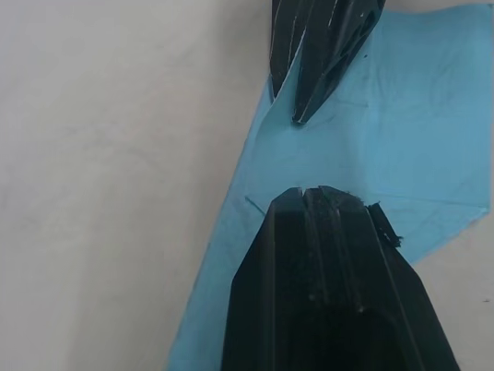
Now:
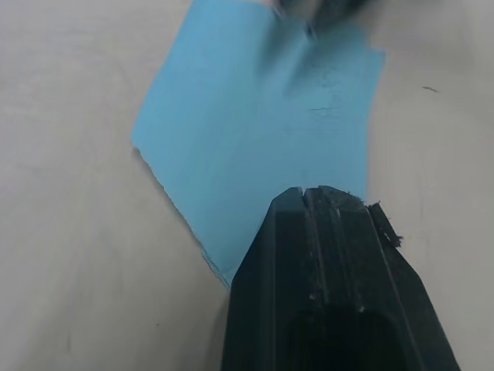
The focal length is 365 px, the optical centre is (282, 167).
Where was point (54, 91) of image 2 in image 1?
[88, 208]
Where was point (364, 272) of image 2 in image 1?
on the gripper
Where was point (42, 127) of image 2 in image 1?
[100, 254]
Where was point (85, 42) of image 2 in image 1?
[87, 138]
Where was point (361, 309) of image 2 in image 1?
on the gripper
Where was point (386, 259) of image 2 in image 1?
on the gripper
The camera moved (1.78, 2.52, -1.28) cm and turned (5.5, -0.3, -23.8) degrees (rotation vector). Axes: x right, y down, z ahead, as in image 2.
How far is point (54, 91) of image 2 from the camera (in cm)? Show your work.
Same point in image 1: (88, 208)
Lens distortion: small
Corrected for the turn = (88, 208) rotated by (-5.5, 0.3, 23.8) degrees = (82, 161)
Parallax in y = 161 - 91 = 70 px
Pixels from centre = 161 - 167 = -6 px
Depth = (focal length · move down - pixels from centre · move ahead) / parallax = (365 · 2.52 - (-6) · (-1.28)) / 70 = (919.8 - 7.68) / 70 = 912.12 / 70 = 13.0 cm
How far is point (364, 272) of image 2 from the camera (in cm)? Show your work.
Same point in image 1: it moves with the camera, so can't triangulate
Depth ≈ 6.0 cm
